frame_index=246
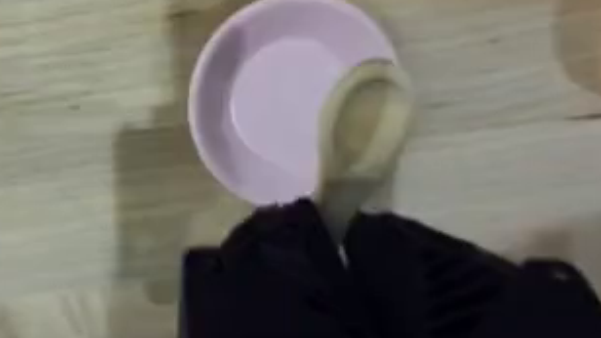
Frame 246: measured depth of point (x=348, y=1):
0.27 m
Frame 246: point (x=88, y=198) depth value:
0.26 m
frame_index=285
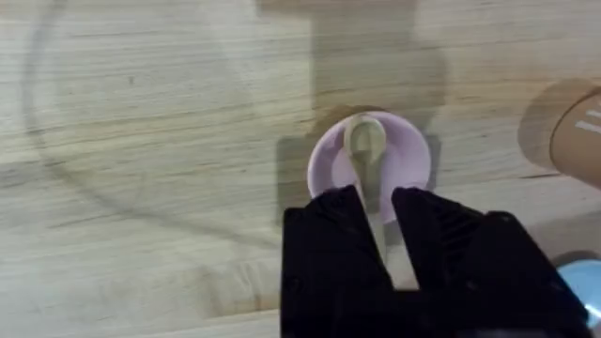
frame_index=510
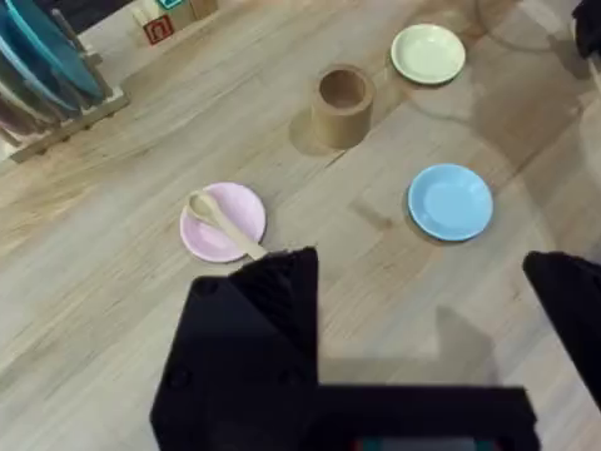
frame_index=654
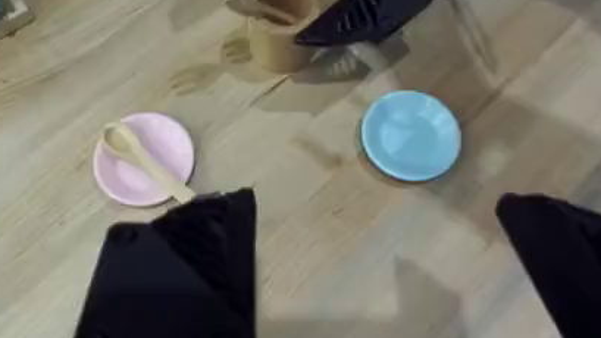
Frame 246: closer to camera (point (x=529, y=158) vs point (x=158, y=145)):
point (x=158, y=145)
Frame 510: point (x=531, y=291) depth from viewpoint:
0.40 m
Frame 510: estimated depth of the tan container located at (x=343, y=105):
0.45 m
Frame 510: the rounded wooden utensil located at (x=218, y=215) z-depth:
0.42 m
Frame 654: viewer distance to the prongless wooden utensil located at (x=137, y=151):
0.41 m
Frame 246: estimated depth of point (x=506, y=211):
0.31 m
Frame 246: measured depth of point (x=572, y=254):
0.32 m
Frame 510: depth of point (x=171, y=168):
0.46 m
